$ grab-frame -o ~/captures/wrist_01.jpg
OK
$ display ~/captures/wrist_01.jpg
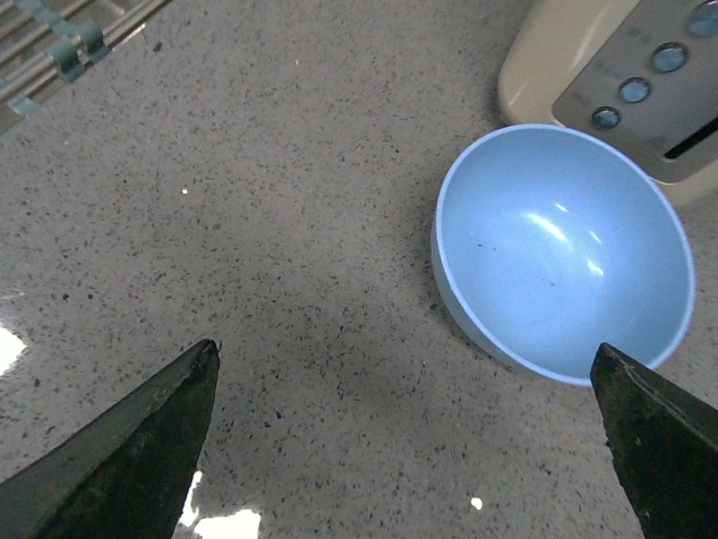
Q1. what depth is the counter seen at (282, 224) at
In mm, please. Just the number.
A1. 252

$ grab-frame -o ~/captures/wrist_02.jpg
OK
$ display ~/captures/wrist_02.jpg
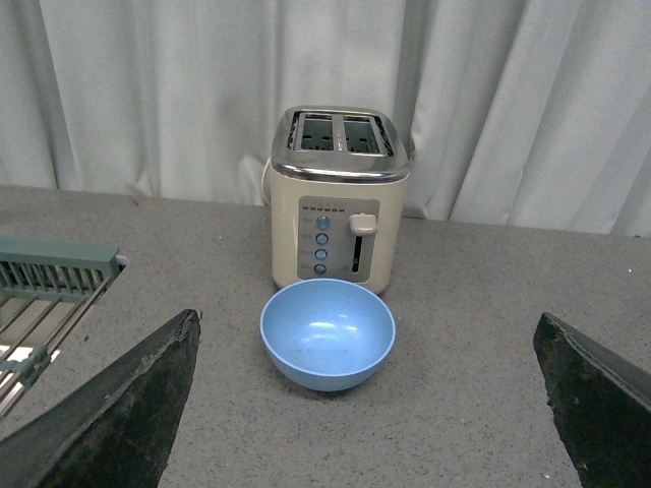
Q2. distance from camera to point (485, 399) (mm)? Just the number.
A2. 407

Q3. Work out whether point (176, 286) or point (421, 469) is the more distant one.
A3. point (176, 286)

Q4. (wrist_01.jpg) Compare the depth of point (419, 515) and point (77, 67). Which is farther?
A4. point (77, 67)

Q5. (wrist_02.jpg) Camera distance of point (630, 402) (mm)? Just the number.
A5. 71

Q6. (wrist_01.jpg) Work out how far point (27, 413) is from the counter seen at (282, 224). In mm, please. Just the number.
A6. 147

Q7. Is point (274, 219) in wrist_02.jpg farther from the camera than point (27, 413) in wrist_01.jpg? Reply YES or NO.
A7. YES

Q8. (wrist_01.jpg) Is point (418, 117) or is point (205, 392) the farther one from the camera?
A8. point (418, 117)

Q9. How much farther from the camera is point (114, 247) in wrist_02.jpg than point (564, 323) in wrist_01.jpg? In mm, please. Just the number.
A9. 333

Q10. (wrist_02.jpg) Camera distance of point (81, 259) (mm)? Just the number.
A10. 562

